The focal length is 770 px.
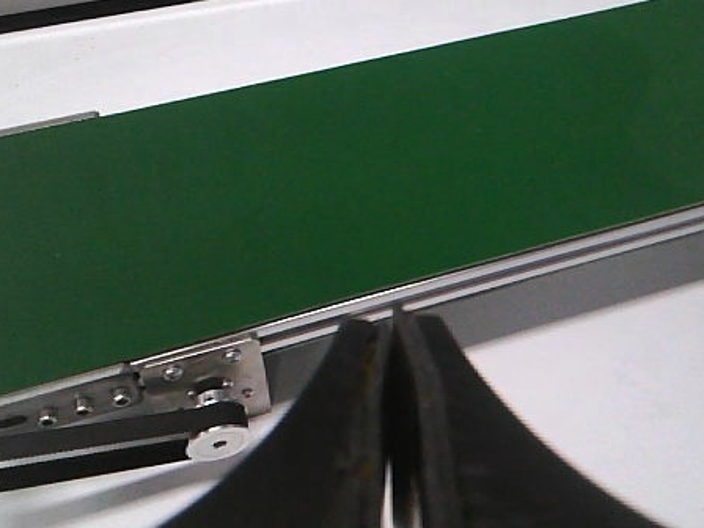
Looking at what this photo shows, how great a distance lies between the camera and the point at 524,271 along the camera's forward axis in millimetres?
355

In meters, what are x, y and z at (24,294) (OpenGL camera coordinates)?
(-0.142, -0.013, -0.346)

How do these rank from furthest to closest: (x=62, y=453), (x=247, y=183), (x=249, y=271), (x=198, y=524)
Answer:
(x=247, y=183) > (x=249, y=271) > (x=62, y=453) > (x=198, y=524)

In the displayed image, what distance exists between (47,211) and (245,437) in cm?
14.3

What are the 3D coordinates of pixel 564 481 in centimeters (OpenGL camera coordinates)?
(2.0, -2.1, -7.5)

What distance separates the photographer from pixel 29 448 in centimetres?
31.3

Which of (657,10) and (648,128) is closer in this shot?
(648,128)

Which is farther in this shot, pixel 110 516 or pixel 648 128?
pixel 648 128

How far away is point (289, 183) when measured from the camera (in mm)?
378

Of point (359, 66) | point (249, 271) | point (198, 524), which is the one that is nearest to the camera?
point (198, 524)

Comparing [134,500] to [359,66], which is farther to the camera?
[359,66]

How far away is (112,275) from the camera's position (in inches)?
13.77

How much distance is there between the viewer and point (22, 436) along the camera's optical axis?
31.4 centimetres

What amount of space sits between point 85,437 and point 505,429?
268mm

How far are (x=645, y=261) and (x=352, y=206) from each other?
16.8 cm

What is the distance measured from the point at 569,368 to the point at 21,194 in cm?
28.2

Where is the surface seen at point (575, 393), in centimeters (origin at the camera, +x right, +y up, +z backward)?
(11.0, -6.3, -38.1)

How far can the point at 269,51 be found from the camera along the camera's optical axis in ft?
1.76

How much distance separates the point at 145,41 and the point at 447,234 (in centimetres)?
30.8

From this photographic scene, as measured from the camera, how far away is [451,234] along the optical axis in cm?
35.5

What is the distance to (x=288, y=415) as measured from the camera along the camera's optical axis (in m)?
0.09

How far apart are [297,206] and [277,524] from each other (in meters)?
0.30

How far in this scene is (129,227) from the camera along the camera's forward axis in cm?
36.6
